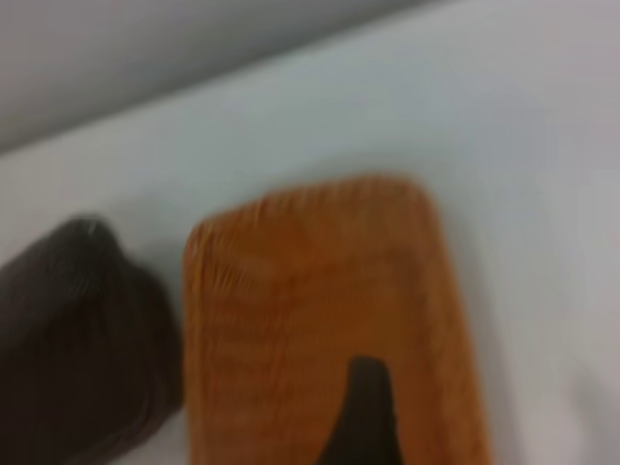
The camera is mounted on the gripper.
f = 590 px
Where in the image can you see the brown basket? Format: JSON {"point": [310, 310]}
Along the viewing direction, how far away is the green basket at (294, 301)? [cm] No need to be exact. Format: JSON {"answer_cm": null}
